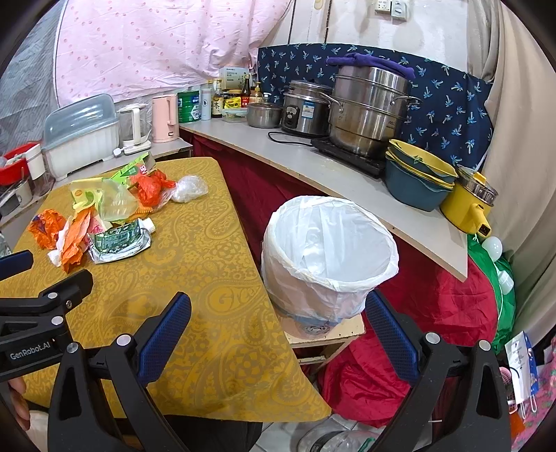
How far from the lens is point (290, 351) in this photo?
0.244 meters

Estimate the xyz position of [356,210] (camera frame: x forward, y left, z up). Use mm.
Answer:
(467, -176, 52)

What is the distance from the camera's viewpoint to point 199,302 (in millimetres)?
270

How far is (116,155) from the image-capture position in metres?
0.706

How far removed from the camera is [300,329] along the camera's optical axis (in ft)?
1.504

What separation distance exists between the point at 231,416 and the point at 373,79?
31.35 inches

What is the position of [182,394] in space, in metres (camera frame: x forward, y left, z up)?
(0.172, 0.108, -0.178)

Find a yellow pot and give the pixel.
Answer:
(469, 206)

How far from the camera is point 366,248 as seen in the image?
0.465 meters

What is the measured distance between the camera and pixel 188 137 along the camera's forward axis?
3.134ft

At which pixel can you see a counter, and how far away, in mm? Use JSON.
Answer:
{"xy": [347, 174], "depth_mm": 620}

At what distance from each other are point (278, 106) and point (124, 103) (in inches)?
32.19

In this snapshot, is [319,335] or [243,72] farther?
[243,72]

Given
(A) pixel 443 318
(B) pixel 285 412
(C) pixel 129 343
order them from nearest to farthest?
(C) pixel 129 343 < (B) pixel 285 412 < (A) pixel 443 318

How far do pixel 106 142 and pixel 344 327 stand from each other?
3.683 ft

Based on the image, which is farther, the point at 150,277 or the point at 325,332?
the point at 325,332

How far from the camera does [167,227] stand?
0.372 metres

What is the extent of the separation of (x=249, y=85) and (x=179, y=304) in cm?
140.8

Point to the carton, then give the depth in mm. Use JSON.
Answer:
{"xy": [119, 240], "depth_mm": 314}

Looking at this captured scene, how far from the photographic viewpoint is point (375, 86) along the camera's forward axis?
48.5 cm
